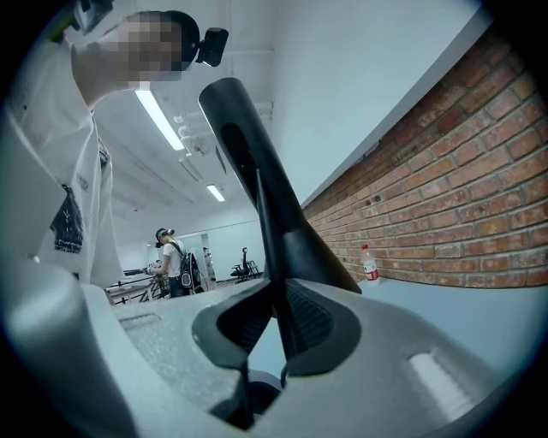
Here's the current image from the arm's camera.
Question: Please identify which of the spot at pixel [379, 204] and the spot at pixel [217, 186] is nearest the camera.
Answer: the spot at pixel [379, 204]

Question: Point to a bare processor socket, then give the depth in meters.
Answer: This image doesn't seem to have a bare processor socket in it.

Question: Estimate how far the backpack located at [187, 272] lies from the spot at pixel [179, 135] in the physical scene. Measure in meters. No need to be exact.
Answer: 1.9 metres

Question: Compute the depth of the spot at pixel [326, 240] in camera coordinates. Measure in meters. No need to be exact.
Answer: 1.2 metres

